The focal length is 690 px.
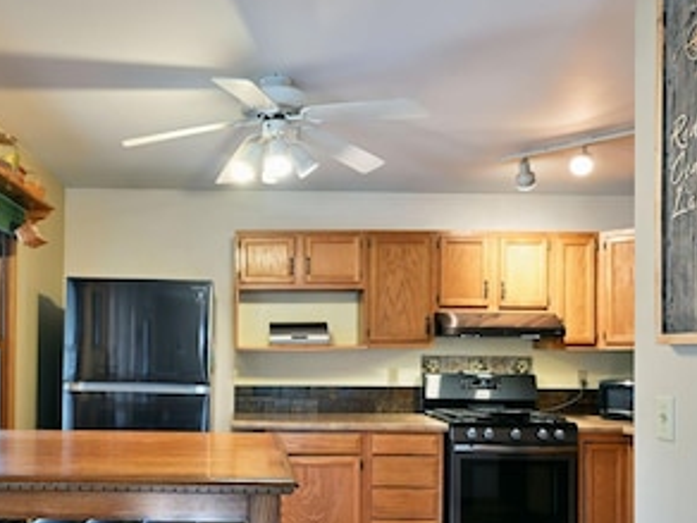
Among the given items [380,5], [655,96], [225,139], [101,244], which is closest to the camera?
[655,96]

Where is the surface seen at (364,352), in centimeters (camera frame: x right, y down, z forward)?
(9, 65, 483)

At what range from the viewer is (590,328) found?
15.6ft

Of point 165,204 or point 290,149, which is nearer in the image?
point 290,149

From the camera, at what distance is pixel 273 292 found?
4729mm

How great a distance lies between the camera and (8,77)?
2.77m

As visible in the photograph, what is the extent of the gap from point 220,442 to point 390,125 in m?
1.89

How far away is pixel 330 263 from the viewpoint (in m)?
4.62

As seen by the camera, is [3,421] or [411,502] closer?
[3,421]

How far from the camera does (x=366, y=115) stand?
2.75m

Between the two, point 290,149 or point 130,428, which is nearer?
point 290,149

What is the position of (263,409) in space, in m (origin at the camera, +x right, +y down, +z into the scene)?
(-0.60, 1.03, 4.65)

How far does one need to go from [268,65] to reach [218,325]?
2.31 m

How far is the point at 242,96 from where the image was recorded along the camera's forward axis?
257 centimetres

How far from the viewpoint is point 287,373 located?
475 centimetres

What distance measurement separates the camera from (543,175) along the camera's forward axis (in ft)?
15.0

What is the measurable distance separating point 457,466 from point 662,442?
92.5 inches

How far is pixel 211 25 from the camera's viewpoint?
2408 mm

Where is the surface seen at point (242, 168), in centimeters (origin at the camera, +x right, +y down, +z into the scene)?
(-47, -39, 302)

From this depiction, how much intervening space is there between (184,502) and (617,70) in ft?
7.80

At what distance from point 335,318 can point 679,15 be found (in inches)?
124

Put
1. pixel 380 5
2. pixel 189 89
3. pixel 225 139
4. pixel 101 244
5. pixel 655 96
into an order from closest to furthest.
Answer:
pixel 655 96
pixel 380 5
pixel 189 89
pixel 225 139
pixel 101 244

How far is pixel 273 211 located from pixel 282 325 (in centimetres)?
81
